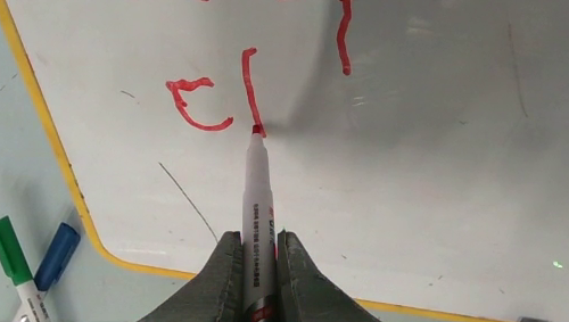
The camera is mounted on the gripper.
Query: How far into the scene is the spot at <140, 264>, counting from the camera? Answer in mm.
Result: 263 millimeters
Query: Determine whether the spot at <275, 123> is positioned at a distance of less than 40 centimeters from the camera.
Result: yes
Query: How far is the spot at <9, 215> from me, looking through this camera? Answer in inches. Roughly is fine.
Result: 12 inches
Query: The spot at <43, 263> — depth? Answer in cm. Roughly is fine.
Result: 29 centimeters
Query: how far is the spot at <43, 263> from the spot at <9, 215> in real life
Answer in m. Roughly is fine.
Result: 0.04 meters
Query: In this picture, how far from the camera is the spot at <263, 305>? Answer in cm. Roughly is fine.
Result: 11 centimeters
